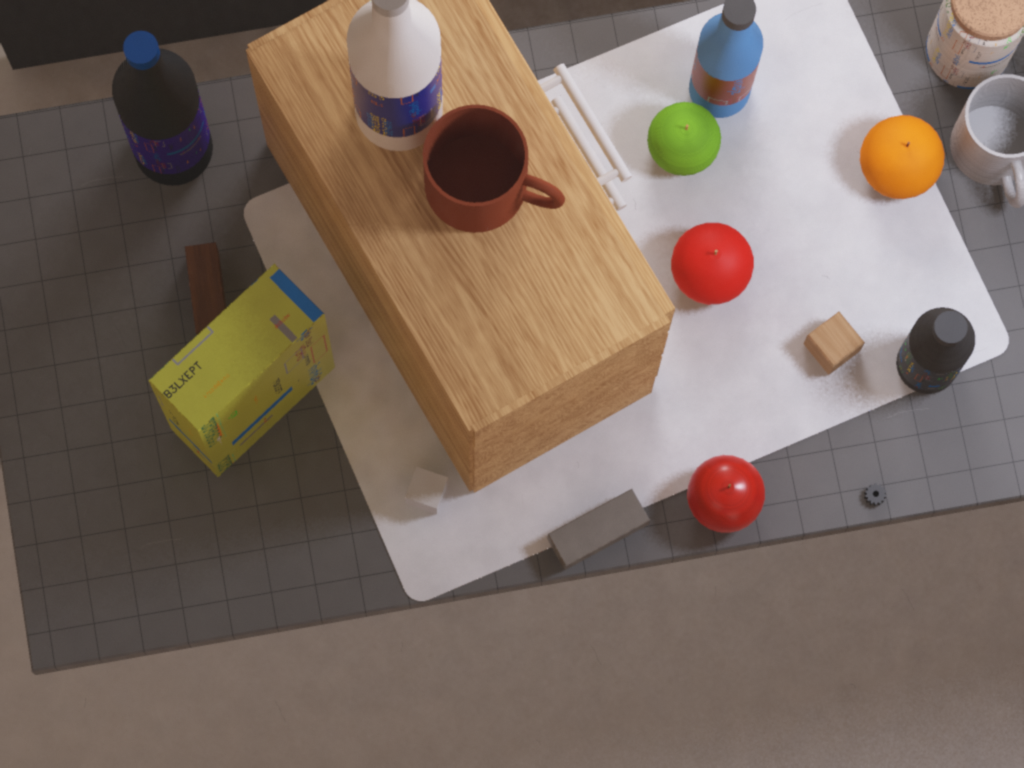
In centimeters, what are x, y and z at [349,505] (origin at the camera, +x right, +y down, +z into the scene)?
(-15.2, 11.4, 290.6)

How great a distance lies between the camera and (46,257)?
2.954 metres

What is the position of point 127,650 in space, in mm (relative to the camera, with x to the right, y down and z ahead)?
(-356, 247, 2874)

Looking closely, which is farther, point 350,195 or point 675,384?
point 675,384

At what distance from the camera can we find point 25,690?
3.666 m

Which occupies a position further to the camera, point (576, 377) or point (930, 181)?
point (930, 181)

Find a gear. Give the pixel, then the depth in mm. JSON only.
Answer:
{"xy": [875, 490], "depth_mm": 2905}

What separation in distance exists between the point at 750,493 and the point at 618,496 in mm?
125

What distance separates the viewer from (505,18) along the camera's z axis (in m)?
3.853

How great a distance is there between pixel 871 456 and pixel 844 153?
0.297 metres

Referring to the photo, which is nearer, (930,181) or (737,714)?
(930,181)

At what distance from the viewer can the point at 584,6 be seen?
12.655 feet

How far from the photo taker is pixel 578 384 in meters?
2.687

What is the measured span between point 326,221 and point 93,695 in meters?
1.035

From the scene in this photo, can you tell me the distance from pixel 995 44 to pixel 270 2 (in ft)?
3.830

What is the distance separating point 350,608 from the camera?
288.5 cm

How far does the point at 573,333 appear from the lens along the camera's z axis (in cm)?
264.9

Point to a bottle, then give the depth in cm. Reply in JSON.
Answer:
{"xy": [161, 112], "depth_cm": 277.3}

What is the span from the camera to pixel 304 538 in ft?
9.511
